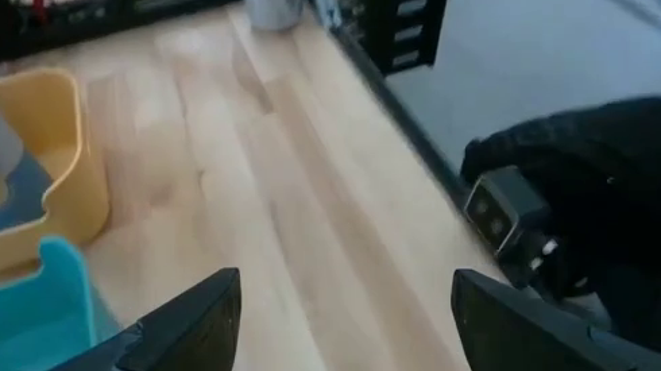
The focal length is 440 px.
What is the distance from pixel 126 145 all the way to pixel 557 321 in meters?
0.411

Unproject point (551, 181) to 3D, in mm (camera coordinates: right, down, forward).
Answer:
(179, -3, 364)

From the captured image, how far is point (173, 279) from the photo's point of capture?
31.6 centimetres

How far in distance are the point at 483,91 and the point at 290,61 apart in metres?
1.396

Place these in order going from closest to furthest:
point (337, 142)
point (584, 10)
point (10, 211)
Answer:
point (10, 211) < point (337, 142) < point (584, 10)

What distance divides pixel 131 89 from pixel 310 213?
0.257 m

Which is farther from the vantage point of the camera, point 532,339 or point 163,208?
point 163,208

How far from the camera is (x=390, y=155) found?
15.30 inches

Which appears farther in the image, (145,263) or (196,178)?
(196,178)

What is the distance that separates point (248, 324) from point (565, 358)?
0.830ft

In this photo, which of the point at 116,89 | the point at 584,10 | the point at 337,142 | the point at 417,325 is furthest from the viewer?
the point at 584,10

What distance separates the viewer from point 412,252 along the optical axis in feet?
1.069

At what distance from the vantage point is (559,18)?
202.7 centimetres

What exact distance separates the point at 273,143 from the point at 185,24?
0.796ft

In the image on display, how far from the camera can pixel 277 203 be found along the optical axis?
0.359 m

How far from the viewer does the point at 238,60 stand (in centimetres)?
48.6

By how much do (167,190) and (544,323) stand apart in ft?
1.128

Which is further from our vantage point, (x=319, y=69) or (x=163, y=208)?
(x=319, y=69)

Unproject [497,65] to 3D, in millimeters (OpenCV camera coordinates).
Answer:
(666, -480, 1815)

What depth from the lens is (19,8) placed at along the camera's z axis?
50.5cm

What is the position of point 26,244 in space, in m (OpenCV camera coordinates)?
(-0.220, 0.043, 0.300)

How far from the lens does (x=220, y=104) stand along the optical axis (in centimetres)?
44.0

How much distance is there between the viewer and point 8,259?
0.306m
